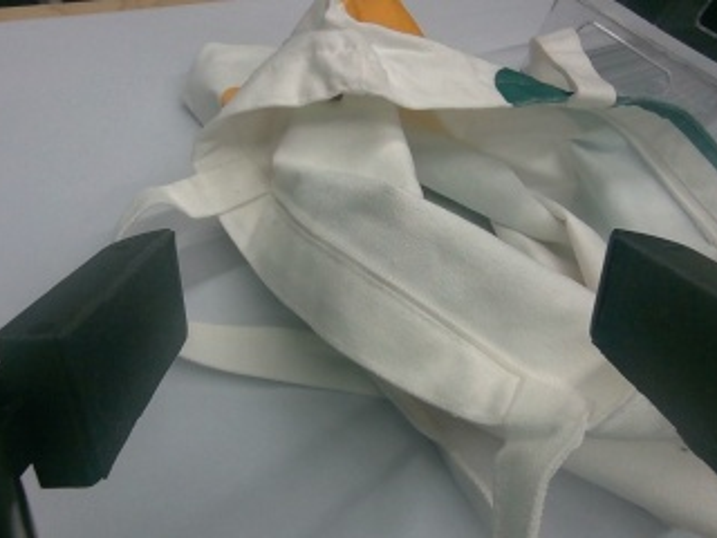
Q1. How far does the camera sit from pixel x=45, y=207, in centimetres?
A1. Roughly 24.6 cm from the viewpoint.

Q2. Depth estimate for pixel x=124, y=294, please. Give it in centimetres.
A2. Approximately 7.4 cm.

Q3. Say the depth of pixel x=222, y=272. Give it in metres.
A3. Roughly 0.246 m from the viewpoint.

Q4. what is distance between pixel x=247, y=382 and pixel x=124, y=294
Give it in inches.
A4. Around 5.8 in, point to point.

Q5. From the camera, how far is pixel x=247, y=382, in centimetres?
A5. Depth: 21.3 cm.

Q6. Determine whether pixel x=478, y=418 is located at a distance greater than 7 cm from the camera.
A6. yep

